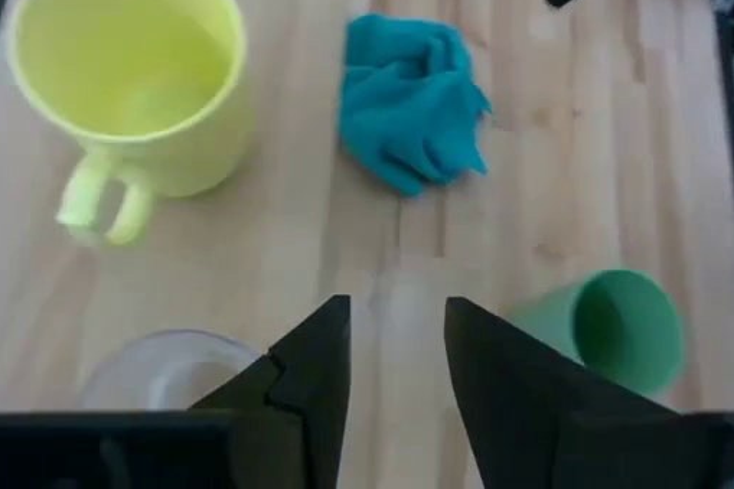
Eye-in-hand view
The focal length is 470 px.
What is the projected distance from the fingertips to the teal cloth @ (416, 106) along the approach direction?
Projected onto the approach axis, the distance from the fingertips to the teal cloth @ (416, 106) comes to 30.6 centimetres.

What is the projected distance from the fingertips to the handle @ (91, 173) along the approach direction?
Projected onto the approach axis, the distance from the fingertips to the handle @ (91, 173) comes to 7.6 centimetres.

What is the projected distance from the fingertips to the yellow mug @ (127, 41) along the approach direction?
Projected onto the approach axis, the distance from the fingertips to the yellow mug @ (127, 41) comes to 13.3 centimetres.

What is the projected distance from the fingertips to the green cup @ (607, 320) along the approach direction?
Projected onto the approach axis, the distance from the fingertips to the green cup @ (607, 320) comes to 23.0 centimetres.

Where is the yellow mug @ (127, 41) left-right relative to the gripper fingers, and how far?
The lateral move that lines the hand up with the yellow mug @ (127, 41) is 11.6 centimetres to the left.

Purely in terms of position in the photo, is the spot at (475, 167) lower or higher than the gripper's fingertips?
The spot at (475, 167) is higher in the photo.

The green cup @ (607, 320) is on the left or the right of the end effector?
With respect to the fingers, the green cup @ (607, 320) is located on the right.

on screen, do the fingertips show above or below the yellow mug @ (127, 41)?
In the photo, the fingertips are below the yellow mug @ (127, 41).

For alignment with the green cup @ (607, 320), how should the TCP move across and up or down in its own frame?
To center the green cup @ (607, 320) on the tool axis, the gripper moves 19.0 centimetres to the right and 13.7 centimetres down.

